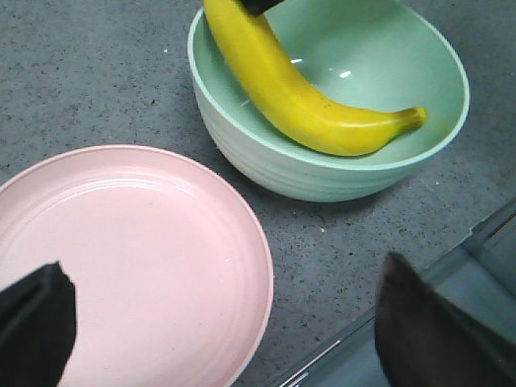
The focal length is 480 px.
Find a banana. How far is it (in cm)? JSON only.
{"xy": [331, 127], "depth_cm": 34.9}
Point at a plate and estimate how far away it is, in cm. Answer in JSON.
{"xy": [161, 247], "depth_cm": 33.8}
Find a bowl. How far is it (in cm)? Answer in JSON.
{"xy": [369, 51], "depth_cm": 40.4}
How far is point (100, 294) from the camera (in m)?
0.313
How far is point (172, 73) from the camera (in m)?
0.444
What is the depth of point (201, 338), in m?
0.303
